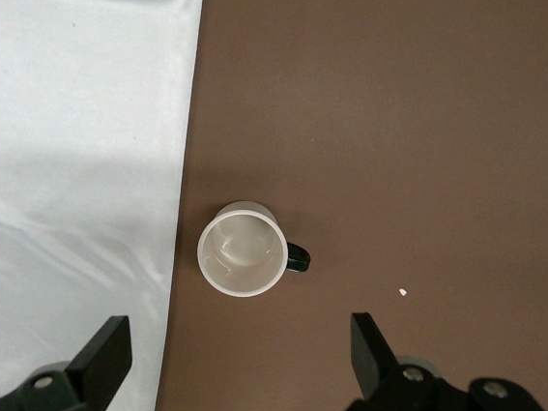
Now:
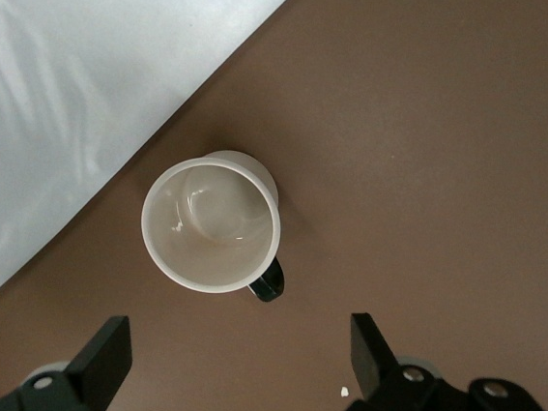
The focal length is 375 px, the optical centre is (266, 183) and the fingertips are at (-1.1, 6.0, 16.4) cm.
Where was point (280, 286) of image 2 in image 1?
[307, 257]
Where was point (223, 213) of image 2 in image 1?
[248, 244]
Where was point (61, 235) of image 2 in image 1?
[169, 331]
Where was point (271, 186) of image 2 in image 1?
[260, 209]
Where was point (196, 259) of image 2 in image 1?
[251, 279]
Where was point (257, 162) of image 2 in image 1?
[243, 202]
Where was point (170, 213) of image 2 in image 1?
[219, 266]
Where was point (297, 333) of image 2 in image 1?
[343, 278]
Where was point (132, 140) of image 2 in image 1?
[168, 244]
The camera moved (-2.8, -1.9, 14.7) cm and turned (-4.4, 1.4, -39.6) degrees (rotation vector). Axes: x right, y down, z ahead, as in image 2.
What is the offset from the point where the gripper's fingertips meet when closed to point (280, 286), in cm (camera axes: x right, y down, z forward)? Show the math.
Match in image 1: (307, 257)
Lens distortion: small
With the camera's turn undone = (307, 257) rotated by (4.4, -1.4, 39.6) degrees = (252, 236)
Shift in y = 236 - 286 = -50 px
Pixels from centre = 236 - 183 = 53 px
Depth = (focal length * move down - pixels from centre * move ahead) / shift = (375 * (-1.9) - 53 * 14.7) / (-50) = (-712.5 - 779.1) / (-50) = -1491.6 / (-50) = 29.8 cm
Right of the camera = (x - centre x) * depth / focal length = (280 - 266) * 29.8 / 375 = 1.1 cm
Down from the camera = (y - centre y) * depth / focal length = (286 - 183) * 29.8 / 375 = 8.2 cm
From the fingertips = (right, down, depth) - fingertips = (1.1, 8.2, 29.8) - (-1.1, 6.0, 16.4) = (2.2, 2.2, 13.4) cm
Between the fingers? no
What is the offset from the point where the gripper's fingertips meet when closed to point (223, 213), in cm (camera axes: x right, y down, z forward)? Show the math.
Match in image 1: (248, 244)
Lens distortion: small
With the camera's turn undone = (248, 244) rotated by (4.4, -1.4, 39.6) degrees = (215, 189)
Shift in y = 189 - 213 = -24 px
Pixels from centre = 189 - 183 = 6 px
Depth = (focal length * move down - pixels from centre * move ahead) / shift = (375 * (-1.9) - 6 * 14.7) / (-24) = (-712.5 - 88.2) / (-24) = -800.7 / (-24) = 33.4 cm
Right of the camera = (x - centre x) * depth / focal length = (223 - 266) * 33.4 / 375 = -3.8 cm
Down from the camera = (y - centre y) * depth / focal length = (213 - 183) * 33.4 / 375 = 2.7 cm
From the fingertips = (right, down, depth) - fingertips = (-3.8, 2.7, 33.4) - (-1.1, 6.0, 16.4) = (-2.7, -3.3, 17.0) cm
Between the fingers? no
